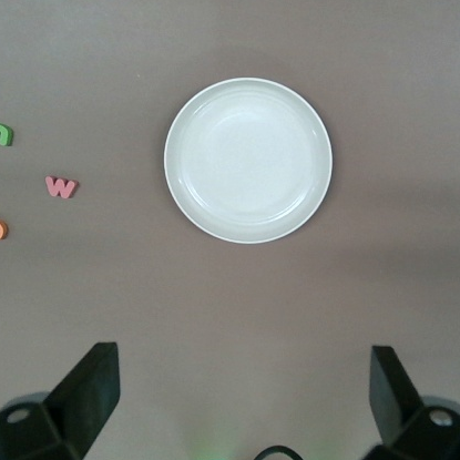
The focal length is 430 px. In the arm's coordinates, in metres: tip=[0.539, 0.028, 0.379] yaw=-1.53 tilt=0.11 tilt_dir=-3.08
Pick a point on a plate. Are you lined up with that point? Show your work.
Plate: pixel (247, 144)
Spot straight below the gripper: (263, 177)
Offset right in the picture ≈ -0.018 m
Offset up in the picture ≈ 0.041 m
Picture right, in the arm's axes = (cos(yaw), sin(yaw)) = (cos(-1.53), sin(-1.53)) = (0.041, -0.999)
Picture up, in the arm's axes = (-sin(yaw), cos(yaw)) = (0.999, 0.041)
Move = offset right × picture right + offset up × picture up = -0.018 × (0.041, -0.999) + 0.041 × (0.999, 0.041) = (0.040, 0.020) m
New position = tip + move = (0.539, 0.028) + (0.040, 0.020) = (0.579, 0.048) m
Distance to move = √(0.040² + 0.020²) = 0.045 m
Lined up (within 0.02 m)? 0.045 ≥ 0.02, so no
